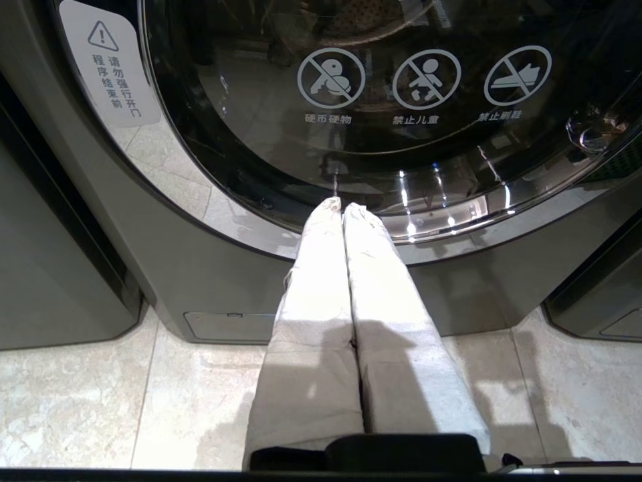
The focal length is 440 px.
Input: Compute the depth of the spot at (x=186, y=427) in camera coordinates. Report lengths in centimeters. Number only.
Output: 72.1
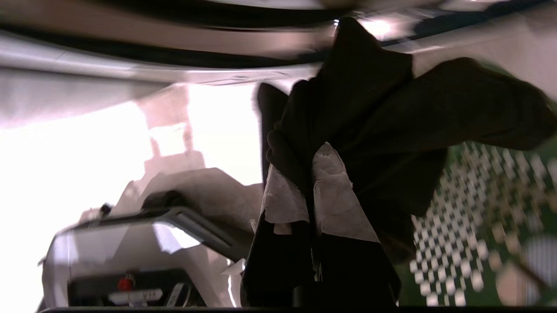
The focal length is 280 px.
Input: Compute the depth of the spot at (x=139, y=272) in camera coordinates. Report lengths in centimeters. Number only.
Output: 58.4
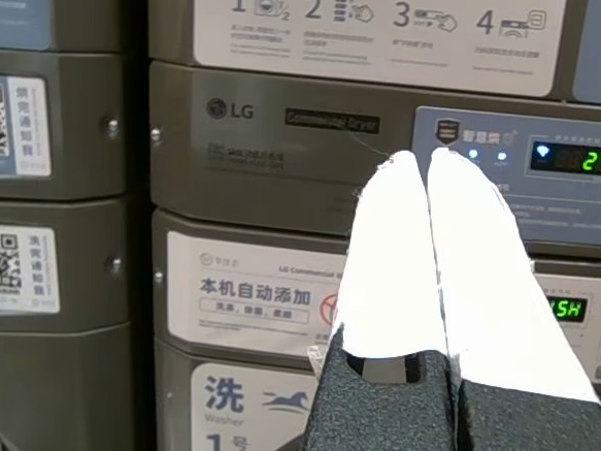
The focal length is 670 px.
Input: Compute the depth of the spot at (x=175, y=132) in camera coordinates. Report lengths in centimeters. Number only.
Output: 57.2
